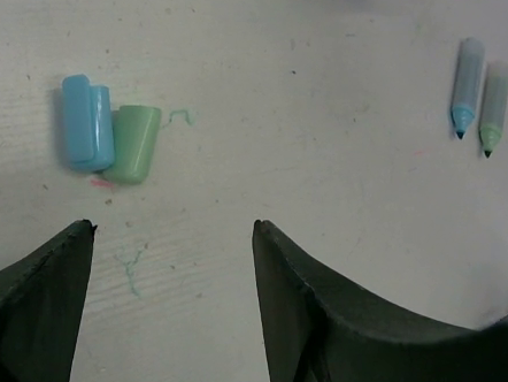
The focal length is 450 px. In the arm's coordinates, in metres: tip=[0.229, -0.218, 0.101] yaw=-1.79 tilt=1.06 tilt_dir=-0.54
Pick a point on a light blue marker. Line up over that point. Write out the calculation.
Light blue marker: at (470, 50)
Going straight down, the gripper lands at: (95, 223)
Gap right in the picture ≈ 0.352 m
Gap up in the picture ≈ 0.160 m
Picture right, in the arm's axes = (cos(yaw), sin(yaw)) = (cos(-1.79), sin(-1.79)) = (-0.217, -0.976)
Picture up, in the arm's axes = (-sin(yaw), cos(yaw)) = (0.976, -0.217)
Move = gap right · picture right + gap up · picture up = 0.352 · (-0.217, -0.976) + 0.160 · (0.976, -0.217) = (0.080, -0.378) m
New position = tip + move = (0.229, -0.218) + (0.080, -0.378) = (0.309, -0.596) m
Distance to move = √(0.080² + (-0.378)²) = 0.386 m
Lined up before the move (within 0.02 m)? 0.386 ≥ 0.02, so no
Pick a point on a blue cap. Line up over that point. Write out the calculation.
Blue cap: at (87, 115)
Going straight down, the gripper lands at: (95, 223)
Gap right in the picture ≈ -0.012 m
Gap up in the picture ≈ 0.051 m
Picture right, in the arm's axes = (cos(yaw), sin(yaw)) = (cos(-1.79), sin(-1.79)) = (-0.217, -0.976)
Picture up, in the arm's axes = (-sin(yaw), cos(yaw)) = (0.976, -0.217)
Move = gap right · picture right + gap up · picture up = -0.012 · (-0.217, -0.976) + 0.051 · (0.976, -0.217) = (0.052, 0.001) m
New position = tip + move = (0.229, -0.218) + (0.052, 0.001) = (0.281, -0.217) m
Distance to move = √(0.052² + 0.001²) = 0.052 m
Lined up before the move (within 0.02 m)? 0.052 ≥ 0.02, so no
